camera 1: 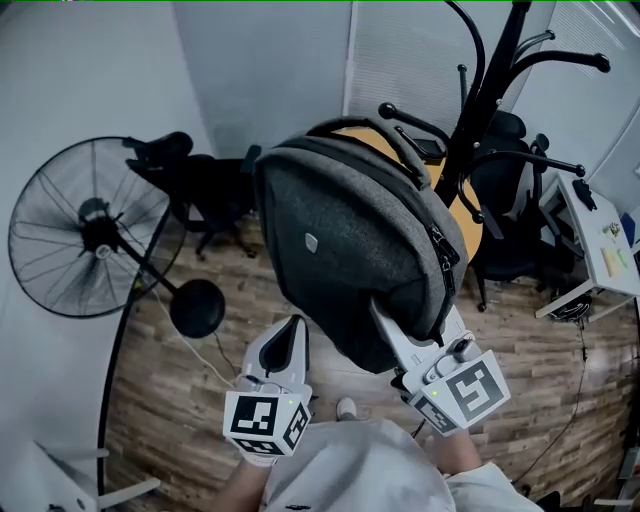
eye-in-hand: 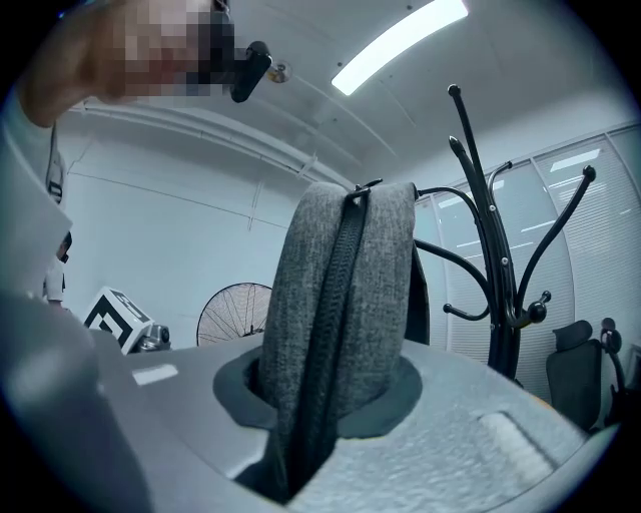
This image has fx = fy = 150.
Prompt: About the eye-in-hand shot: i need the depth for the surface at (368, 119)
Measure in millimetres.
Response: 1480

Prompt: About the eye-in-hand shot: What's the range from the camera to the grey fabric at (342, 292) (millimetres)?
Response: 67

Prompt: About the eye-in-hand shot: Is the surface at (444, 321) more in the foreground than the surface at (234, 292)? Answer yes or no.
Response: No.

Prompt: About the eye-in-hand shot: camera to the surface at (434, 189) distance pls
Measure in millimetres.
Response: 318

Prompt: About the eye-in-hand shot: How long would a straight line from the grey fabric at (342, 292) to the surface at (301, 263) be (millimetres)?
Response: 22

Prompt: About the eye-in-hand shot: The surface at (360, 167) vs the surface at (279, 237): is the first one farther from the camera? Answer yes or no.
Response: Yes.

